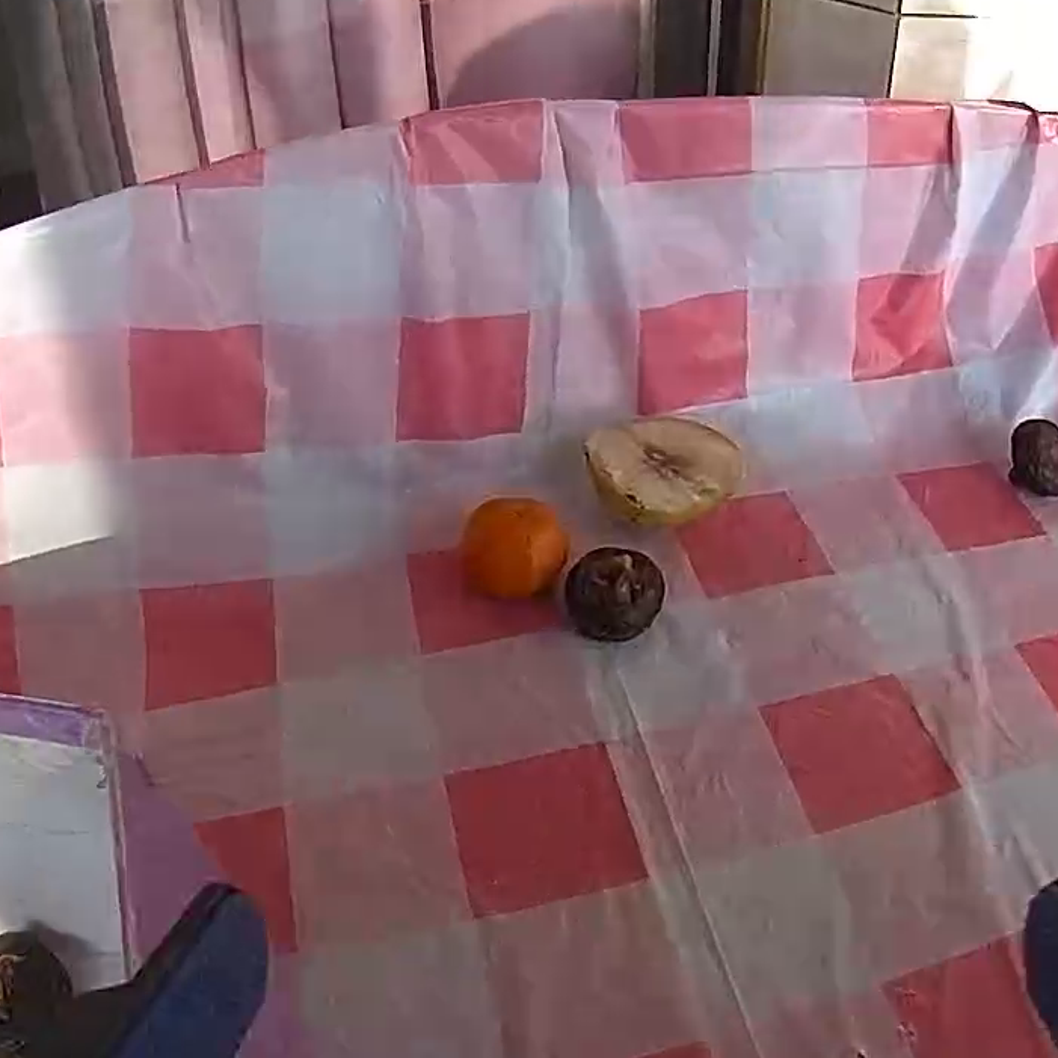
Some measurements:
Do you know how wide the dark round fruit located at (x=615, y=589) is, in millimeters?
~38 millimeters.

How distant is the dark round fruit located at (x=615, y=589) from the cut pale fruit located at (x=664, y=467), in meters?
~0.068 meters.

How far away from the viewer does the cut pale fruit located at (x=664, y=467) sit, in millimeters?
~383 millimeters.

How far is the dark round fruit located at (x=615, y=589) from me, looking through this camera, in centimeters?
~34.4 centimeters.

